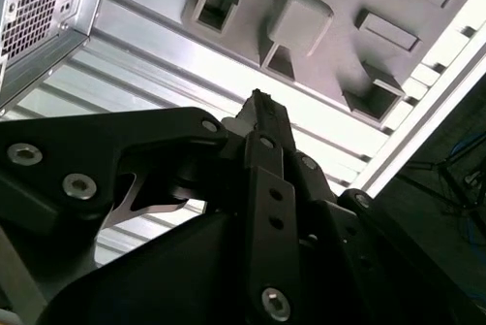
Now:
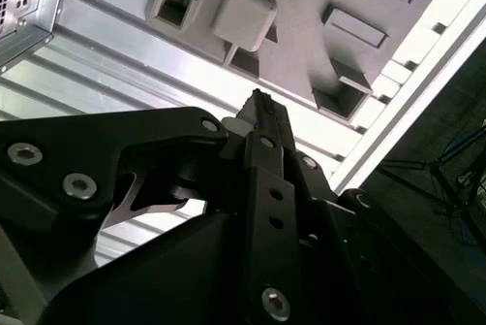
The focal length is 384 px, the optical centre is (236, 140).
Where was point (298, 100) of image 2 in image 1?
[329, 103]
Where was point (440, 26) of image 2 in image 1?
[469, 30]
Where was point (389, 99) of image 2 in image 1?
[417, 101]
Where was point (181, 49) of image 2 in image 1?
[215, 52]
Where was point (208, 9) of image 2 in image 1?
[246, 13]
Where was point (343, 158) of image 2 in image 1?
[369, 159]
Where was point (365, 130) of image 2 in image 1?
[392, 131]
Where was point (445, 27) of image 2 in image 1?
[475, 31]
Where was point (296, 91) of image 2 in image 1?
[328, 94]
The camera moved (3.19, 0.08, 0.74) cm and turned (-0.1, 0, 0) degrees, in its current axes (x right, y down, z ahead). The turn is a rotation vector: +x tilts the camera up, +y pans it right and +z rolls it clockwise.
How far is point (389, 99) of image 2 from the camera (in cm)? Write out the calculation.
Match in image 1: (417, 101)
Lens distortion: small
Without the rotation = (417, 101) rotated by (0.1, 0, 0) degrees = (417, 100)
Disparity in x = 417 - 389 = 28 px
Pixels from centre = 417 - 236 = 181 px
Depth = (focal length × move right - pixels from centre × move ahead) / disparity = (384 × 3.19 - 181 × 0.74) / 28 = (1224.96 - 133.94) / 28 = 1091.02 / 28 = 39.0 cm
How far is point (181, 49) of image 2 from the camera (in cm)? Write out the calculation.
Match in image 1: (215, 52)
Lens distortion: small
Without the rotation = (215, 52) rotated by (0.1, 0, 0) degrees = (215, 51)
Disparity in x = 215 - 181 = 34 px
Pixels from centre = 215 - 236 = -21 px
Depth = (focal length × move right - pixels from centre × move ahead) / disparity = (384 × 3.19 - (-21) × 0.74) / 34 = (1224.96 - (-15.54)) / 34 = 1240.5 / 34 = 36.5 cm
